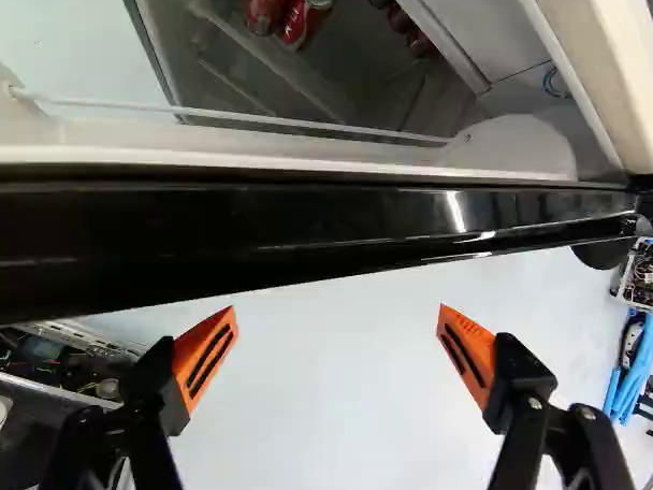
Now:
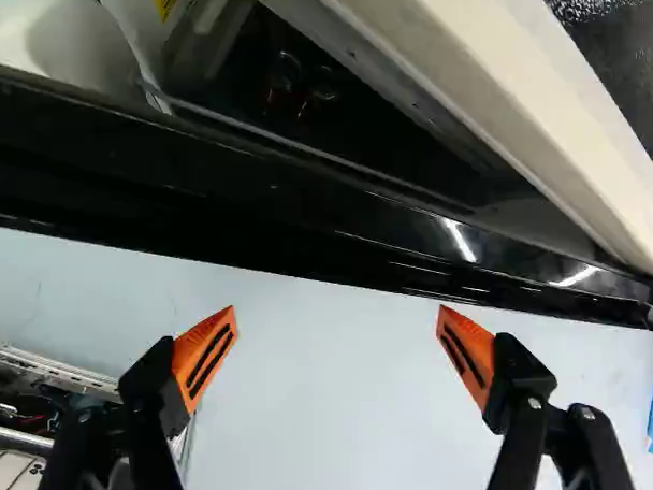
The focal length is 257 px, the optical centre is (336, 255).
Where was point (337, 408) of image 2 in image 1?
[311, 372]
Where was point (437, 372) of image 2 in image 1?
[411, 344]
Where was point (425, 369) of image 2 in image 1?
[400, 340]
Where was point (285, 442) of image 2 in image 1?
[256, 402]
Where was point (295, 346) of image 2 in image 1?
[272, 307]
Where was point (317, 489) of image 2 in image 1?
[286, 449]
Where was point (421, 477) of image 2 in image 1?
[388, 443]
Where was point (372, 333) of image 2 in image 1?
[350, 300]
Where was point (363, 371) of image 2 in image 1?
[339, 337]
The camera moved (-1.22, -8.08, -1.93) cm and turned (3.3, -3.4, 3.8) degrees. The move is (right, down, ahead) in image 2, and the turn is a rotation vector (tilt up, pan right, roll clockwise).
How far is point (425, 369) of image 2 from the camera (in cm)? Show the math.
Match in image 1: (400, 340)
Lens distortion: small
With the camera's turn undone = (400, 340) rotated by (-3.3, 3.4, -3.8) degrees = (424, 353)
Disparity in y = 353 − 369 = -16 px
Pixels from centre = 353 − 255 = 98 px
Depth = (focal length × move down − pixels from centre × move ahead) ÷ disparity = (257 × (-8.08) − 98 × (-1.93)) ÷ (-16) = (-2076.56 − (-189.14)) ÷ (-16) = -1887.42 ÷ (-16) = 118.0 cm
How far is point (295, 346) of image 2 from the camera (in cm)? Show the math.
Match in image 1: (272, 307)
Lens distortion: small
With the camera's turn undone = (272, 307) rotated by (-3.3, 3.4, -3.8) degrees = (291, 325)
Disparity in y = 325 − 346 = -21 px
Pixels from centre = 325 − 255 = 70 px
Depth = (focal length × move down − pixels from centre × move ahead) ÷ disparity = (257 × (-8.08) − 70 × (-1.93)) ÷ (-21) = (-2076.56 − (-135.1)) ÷ (-21) = -1941.46 ÷ (-21) = 92.5 cm
